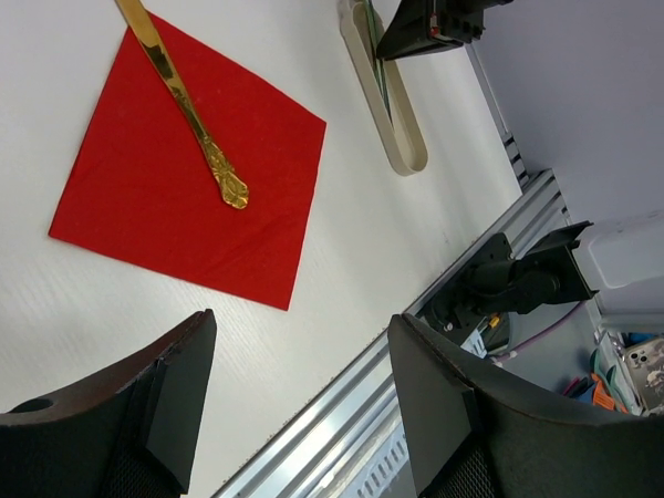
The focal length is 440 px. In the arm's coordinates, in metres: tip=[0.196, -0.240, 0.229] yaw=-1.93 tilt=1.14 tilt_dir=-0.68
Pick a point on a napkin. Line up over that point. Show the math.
Napkin: at (255, 244)
Spot straight below the gripper: (142, 332)
Gap right in the image: about 0.091 m
Gap up in the image: about 0.078 m
Image right, in the arm's axes = (cos(yaw), sin(yaw)) = (cos(-1.93), sin(-1.93)) = (-0.352, -0.936)
Image up, in the arm's axes = (-sin(yaw), cos(yaw)) = (0.936, -0.352)
Move = gap right * image right + gap up * image up = 0.091 * (-0.352, -0.936) + 0.078 * (0.936, -0.352) = (0.041, -0.113) m
New position = tip + move = (0.196, -0.240) + (0.041, -0.113) = (0.237, -0.353) m
Length of the move = sqrt(0.041^2 + (-0.113)^2) = 0.120 m
Lined up already (within 0.02 m)? 0.120 >= 0.02, so no
